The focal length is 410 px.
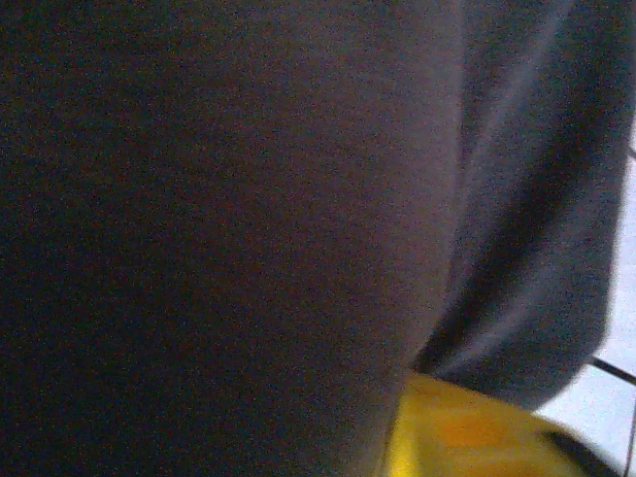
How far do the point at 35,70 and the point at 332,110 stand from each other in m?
0.065

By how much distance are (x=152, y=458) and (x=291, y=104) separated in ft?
0.261

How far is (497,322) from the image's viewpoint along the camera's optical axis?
0.490 ft

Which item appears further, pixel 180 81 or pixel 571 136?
pixel 571 136

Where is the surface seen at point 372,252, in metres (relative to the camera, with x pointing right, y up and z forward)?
(0.015, -0.004, 0.110)

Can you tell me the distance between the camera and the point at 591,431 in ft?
0.570

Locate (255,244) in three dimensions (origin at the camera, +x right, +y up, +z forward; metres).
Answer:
(-0.015, -0.001, 0.095)

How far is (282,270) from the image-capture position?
3.83 inches

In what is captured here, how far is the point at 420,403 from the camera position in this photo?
75 millimetres

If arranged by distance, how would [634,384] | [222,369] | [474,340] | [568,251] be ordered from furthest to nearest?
[634,384] → [568,251] → [474,340] → [222,369]

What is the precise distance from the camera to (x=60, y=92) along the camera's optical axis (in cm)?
7.8

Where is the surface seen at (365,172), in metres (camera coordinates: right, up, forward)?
(0.013, 0.018, 0.111)

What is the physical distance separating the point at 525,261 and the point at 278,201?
0.358 feet

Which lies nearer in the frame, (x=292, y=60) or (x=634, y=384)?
(x=292, y=60)

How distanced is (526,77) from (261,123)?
0.120m

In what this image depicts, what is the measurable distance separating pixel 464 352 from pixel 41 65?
0.458 ft

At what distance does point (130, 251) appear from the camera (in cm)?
8.3

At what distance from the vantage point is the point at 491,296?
15.0 centimetres

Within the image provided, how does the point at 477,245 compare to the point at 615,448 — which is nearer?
the point at 477,245

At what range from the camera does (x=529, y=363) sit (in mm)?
154

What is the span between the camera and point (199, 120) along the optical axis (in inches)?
3.56

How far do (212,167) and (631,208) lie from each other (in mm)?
200

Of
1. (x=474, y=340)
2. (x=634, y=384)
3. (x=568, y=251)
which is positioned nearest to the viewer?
(x=474, y=340)
